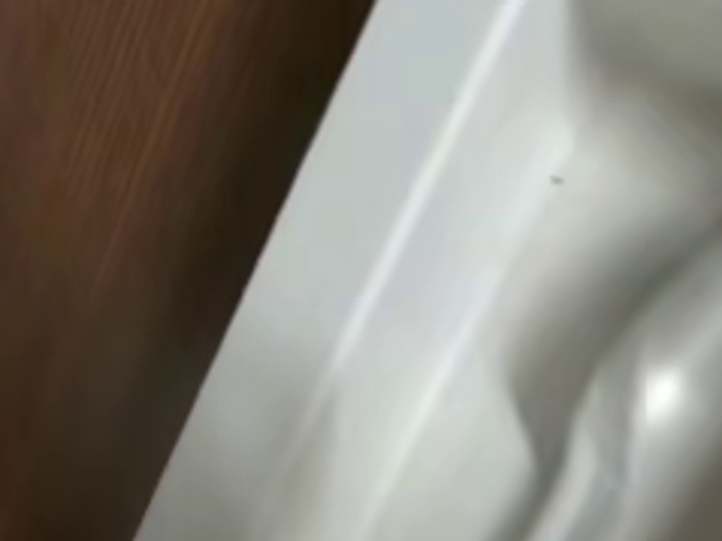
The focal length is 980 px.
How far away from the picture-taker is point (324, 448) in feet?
0.608

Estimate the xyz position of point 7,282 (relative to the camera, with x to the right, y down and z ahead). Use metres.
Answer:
(-0.089, 0.003, 0.257)

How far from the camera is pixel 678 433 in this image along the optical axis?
0.193 metres

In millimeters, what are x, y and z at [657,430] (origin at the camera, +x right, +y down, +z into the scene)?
(60, 32, 194)

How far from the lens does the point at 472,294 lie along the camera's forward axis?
0.665 ft

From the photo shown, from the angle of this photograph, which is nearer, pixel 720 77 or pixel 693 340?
pixel 720 77

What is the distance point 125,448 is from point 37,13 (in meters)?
0.108

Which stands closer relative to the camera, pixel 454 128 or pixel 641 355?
pixel 454 128

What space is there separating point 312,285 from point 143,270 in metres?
0.085

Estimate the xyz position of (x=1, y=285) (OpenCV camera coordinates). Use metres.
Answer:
(-0.091, 0.004, 0.258)

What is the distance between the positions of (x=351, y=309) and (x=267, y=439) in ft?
0.097

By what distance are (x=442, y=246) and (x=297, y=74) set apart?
62mm

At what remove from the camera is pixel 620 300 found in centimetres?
19.4

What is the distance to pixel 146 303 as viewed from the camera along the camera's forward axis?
241mm

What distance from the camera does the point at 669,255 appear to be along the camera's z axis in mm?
189

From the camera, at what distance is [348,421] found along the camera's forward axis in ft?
0.620

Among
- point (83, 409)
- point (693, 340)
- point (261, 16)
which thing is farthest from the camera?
point (83, 409)

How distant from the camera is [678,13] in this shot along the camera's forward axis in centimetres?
14.8

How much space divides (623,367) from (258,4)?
0.366ft

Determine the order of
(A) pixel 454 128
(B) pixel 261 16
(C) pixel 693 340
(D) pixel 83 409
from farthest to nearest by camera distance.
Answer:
(D) pixel 83 409, (B) pixel 261 16, (C) pixel 693 340, (A) pixel 454 128

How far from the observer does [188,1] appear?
226 millimetres

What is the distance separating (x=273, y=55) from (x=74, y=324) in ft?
0.282
